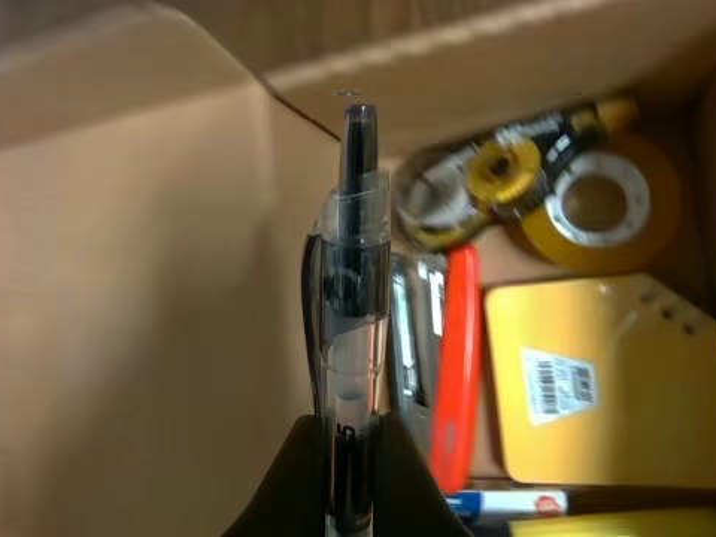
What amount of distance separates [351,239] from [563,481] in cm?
15.9

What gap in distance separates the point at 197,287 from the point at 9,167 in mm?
94

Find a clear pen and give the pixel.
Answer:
(354,269)

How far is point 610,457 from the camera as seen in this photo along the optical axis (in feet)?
0.59

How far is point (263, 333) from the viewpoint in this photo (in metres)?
0.14

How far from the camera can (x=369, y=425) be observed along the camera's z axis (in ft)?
0.26

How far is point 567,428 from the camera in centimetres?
18.6

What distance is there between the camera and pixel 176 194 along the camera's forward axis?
14.8 cm

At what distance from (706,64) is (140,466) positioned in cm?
21.4

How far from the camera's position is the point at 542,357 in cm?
18.9

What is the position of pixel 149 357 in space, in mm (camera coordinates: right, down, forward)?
(-66, 28, 151)

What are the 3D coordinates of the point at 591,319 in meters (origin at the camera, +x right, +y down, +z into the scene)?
(0.088, 0.020, 0.185)

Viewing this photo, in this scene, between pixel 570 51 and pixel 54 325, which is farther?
pixel 54 325

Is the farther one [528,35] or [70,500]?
[70,500]

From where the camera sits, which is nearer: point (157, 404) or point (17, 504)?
point (157, 404)

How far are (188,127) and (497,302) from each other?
13.1cm

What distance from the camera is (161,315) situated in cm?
15.0

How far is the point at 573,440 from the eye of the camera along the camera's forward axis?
0.18 meters
